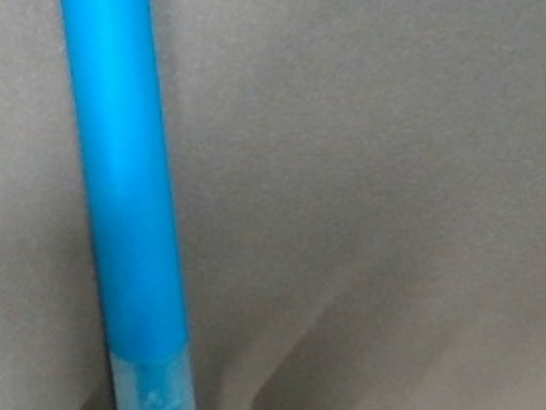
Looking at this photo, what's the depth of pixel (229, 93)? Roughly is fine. 6 in
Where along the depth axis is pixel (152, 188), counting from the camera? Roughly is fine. 5 in
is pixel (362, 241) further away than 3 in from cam yep
